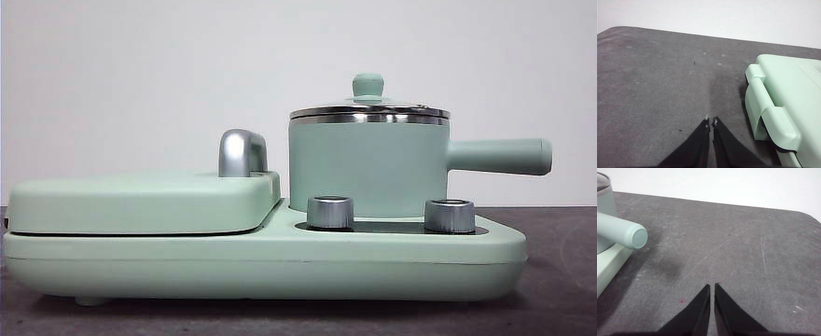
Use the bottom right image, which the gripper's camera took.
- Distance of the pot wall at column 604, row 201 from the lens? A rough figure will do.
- 0.22 m
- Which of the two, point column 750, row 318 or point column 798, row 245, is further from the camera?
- point column 798, row 245
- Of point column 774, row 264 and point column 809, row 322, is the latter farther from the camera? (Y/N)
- N
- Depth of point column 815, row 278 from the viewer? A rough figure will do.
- 0.33 m
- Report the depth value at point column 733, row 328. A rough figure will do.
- 0.07 m
